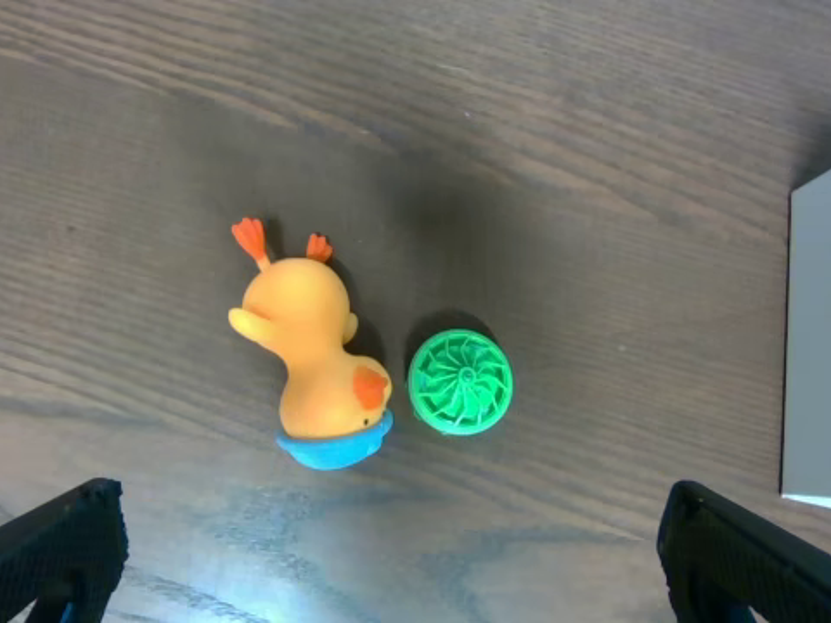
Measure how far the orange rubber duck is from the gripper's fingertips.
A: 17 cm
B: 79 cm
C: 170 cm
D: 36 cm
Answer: A
